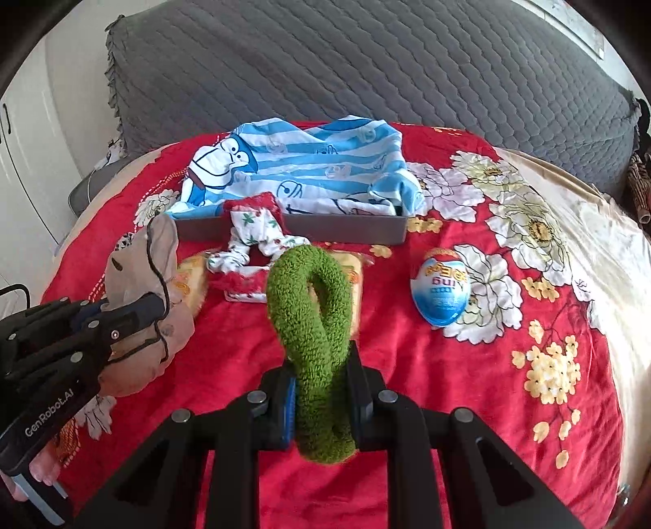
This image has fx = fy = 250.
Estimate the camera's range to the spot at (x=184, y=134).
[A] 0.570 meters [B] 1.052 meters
[A]
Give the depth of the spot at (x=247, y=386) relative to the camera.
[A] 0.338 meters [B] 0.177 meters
[B]
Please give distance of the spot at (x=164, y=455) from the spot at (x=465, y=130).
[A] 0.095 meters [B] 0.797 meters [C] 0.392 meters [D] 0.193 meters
[B]
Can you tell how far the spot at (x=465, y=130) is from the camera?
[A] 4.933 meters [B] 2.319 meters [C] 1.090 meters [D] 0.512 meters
[D]
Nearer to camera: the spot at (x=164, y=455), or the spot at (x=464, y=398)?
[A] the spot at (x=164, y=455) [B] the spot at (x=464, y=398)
[A]
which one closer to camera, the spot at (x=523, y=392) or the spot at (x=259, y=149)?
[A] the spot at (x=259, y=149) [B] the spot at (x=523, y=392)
[B]
